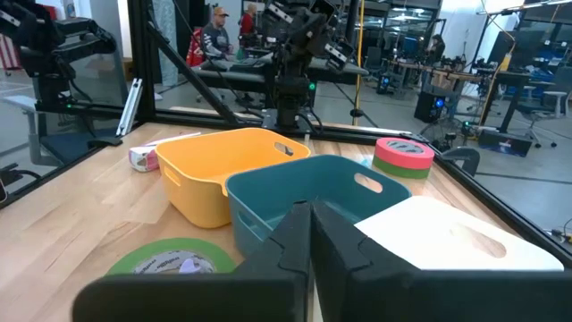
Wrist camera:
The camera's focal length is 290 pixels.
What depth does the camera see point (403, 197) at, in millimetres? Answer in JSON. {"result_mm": 363}
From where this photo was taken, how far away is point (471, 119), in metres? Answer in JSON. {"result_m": 4.051}
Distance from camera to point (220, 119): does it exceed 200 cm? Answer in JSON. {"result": false}
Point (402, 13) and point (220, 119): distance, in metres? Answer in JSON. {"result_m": 4.916}
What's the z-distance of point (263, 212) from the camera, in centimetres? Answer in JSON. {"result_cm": 38.7}
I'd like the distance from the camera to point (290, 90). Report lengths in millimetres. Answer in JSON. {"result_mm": 695}
